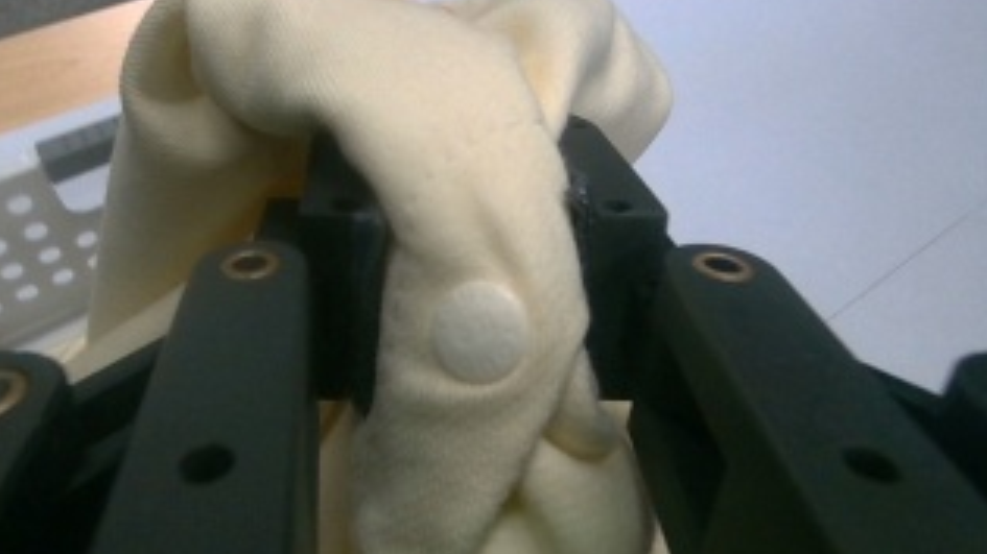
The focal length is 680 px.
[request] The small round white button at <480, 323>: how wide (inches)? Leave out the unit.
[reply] 0.4
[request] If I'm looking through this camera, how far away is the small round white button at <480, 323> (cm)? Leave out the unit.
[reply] 7.7
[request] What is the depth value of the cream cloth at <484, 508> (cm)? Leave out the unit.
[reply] 7.8
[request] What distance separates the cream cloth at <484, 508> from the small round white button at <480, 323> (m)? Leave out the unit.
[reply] 0.022
